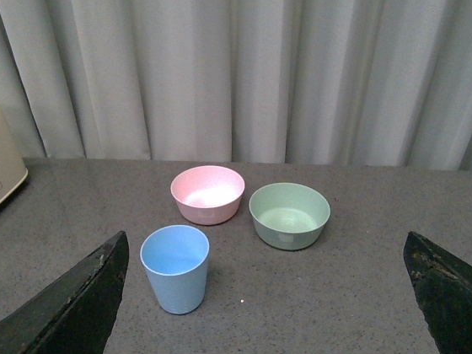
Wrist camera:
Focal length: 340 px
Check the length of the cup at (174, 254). I'd say 10.2 cm.
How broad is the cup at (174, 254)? 6.6 cm wide.
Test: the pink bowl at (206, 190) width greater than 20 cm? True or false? False
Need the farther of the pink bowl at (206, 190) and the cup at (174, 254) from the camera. That's the pink bowl.
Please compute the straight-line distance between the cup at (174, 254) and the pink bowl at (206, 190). 19.7 cm
